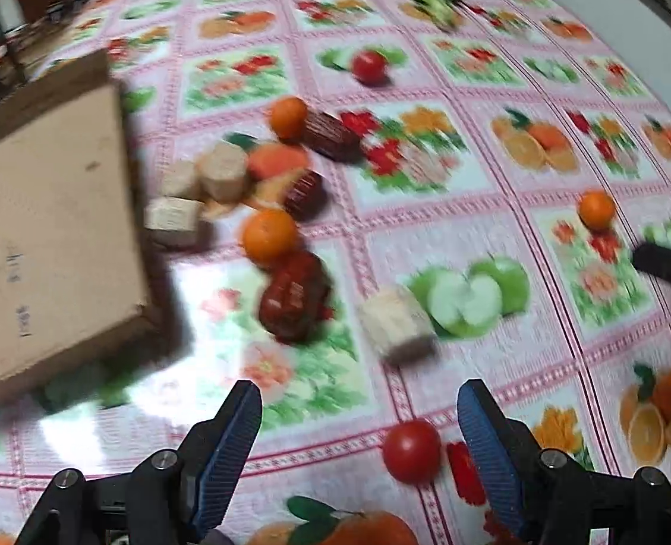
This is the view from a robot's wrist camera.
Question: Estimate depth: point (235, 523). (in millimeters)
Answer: 187 mm

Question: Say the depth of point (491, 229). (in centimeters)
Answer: 28.9 cm

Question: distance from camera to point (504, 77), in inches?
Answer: 15.7 in

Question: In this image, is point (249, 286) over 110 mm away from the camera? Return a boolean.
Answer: true

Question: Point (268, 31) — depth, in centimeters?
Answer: 40.8 cm

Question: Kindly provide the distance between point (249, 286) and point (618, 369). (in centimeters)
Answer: 31.4 cm

